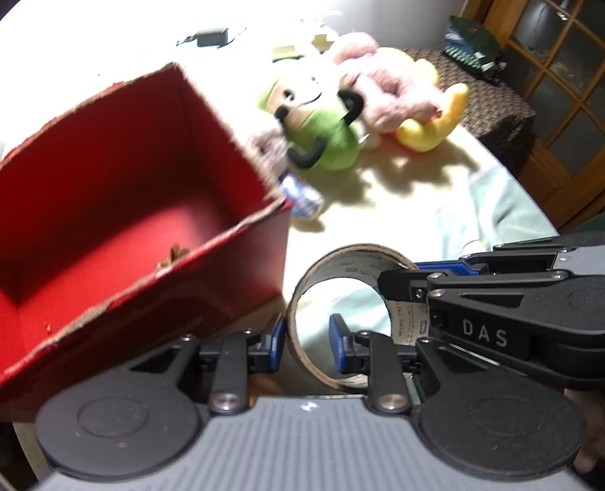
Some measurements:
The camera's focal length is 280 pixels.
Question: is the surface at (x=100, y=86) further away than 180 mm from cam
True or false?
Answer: True.

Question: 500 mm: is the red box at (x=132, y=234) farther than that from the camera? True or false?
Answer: False.

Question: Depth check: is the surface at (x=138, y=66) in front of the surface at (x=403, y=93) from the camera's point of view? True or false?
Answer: False.

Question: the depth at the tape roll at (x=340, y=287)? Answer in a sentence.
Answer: I'd estimate 263 mm.

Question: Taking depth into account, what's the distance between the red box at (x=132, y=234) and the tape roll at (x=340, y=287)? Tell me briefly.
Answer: approx 211 mm

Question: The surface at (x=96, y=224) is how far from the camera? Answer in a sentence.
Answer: Its depth is about 234 mm.

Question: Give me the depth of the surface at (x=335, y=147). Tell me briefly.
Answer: 265 mm from the camera.

